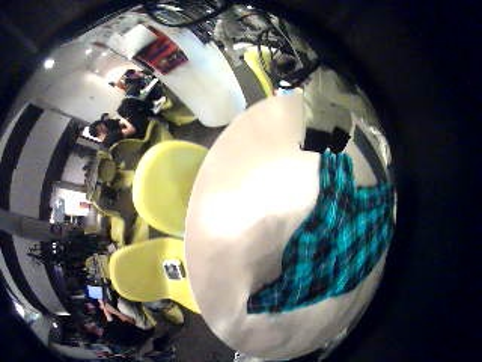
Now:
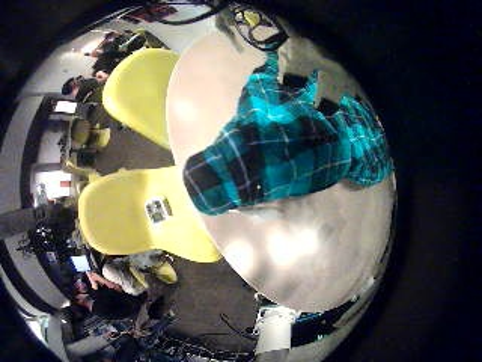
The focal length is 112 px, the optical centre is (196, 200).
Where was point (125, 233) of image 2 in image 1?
[145, 285]
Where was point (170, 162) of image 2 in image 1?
hidden
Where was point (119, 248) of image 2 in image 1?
[139, 296]
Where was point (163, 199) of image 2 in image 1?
[179, 264]
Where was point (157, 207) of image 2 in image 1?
[173, 269]
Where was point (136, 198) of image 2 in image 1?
[156, 259]
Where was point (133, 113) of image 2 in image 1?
[156, 221]
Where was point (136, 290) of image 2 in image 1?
[146, 325]
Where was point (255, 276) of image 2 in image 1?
[226, 338]
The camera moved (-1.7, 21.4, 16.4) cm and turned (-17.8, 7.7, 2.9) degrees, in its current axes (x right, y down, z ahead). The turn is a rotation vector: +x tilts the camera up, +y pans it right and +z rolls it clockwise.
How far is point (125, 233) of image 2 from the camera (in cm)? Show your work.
In image 1: (145, 285)
Lens distortion: too large to triangulate
Depth by eye ~ 55.8 cm
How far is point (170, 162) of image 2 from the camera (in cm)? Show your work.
In image 1: hidden, so can't triangulate
Depth by eye ~ 114.1 cm
